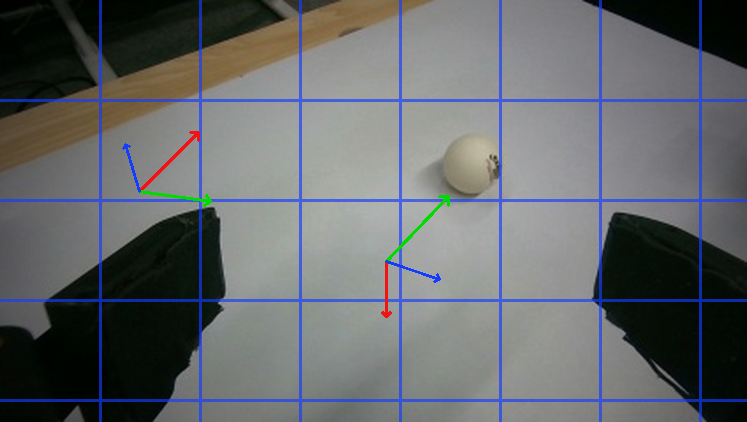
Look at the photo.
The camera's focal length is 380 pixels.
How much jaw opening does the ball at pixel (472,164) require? 37 millimeters.
